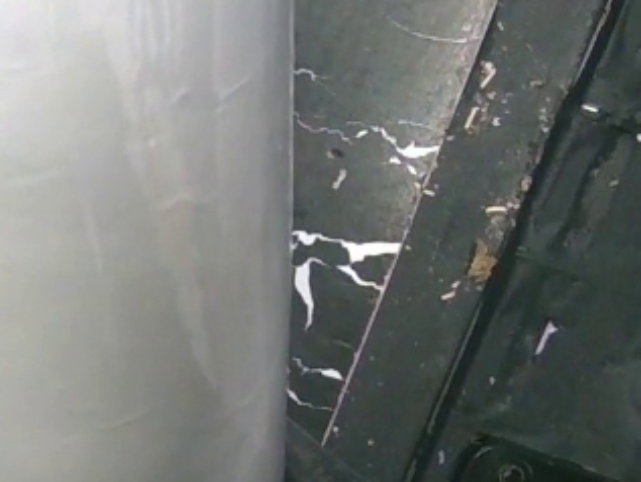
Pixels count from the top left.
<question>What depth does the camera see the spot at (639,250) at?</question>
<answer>32.1 cm</answer>
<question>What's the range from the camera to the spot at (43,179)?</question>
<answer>6.6 cm</answer>
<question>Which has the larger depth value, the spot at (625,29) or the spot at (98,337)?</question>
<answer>the spot at (625,29)</answer>
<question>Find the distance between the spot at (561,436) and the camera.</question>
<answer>32.2 cm</answer>
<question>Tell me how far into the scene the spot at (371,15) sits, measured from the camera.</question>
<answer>30.5 cm</answer>
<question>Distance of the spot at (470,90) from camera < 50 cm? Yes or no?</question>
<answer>yes</answer>
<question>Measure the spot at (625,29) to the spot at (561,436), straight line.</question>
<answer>13.5 cm</answer>
